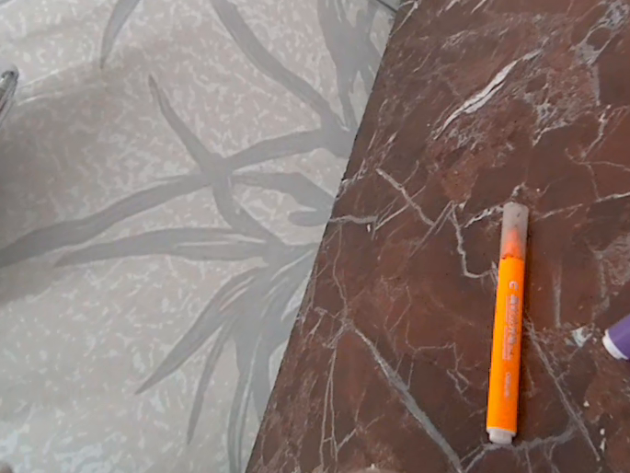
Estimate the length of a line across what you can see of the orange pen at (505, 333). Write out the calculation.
Physical size: about 13.4 cm
Edge pixels: (500, 443), (513, 203)
Apparent size = sqrt((513 - 500)^2 + (443 - 203)^2) = 240 px
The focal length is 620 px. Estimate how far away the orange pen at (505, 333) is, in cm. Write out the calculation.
Distance from the camera = focal length * physical size / apparent size = 620 * 13.4 / 240 = 34.6 cm
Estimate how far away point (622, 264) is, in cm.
32.1
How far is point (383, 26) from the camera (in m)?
0.805
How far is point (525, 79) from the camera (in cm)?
46.2
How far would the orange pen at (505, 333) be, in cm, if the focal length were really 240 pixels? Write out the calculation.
Distance from the camera = focal length * physical size / apparent size = 240 * 13.4 / 240 = 13.4 cm
